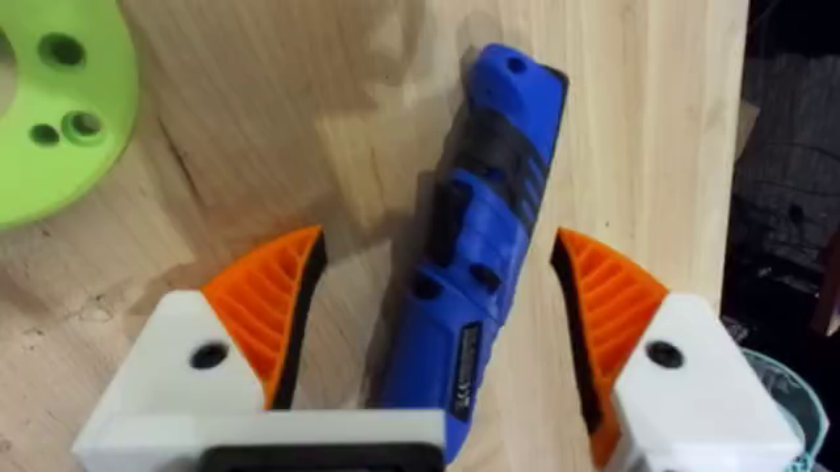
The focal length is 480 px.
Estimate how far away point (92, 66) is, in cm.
12.7
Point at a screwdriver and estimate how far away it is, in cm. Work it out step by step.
Location: (479, 249)
Edge pixels: (425, 238), (520, 268)
Size in pixels = √((520 - 425)² + (268 - 238)²) = 100 px
Physical size ≈ 4.4 cm
Distance = focal length × physical size / size in pixels = 480 × 4.4 / 100 = 21.1 cm
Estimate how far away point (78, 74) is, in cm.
12.6
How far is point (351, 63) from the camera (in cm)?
18.0
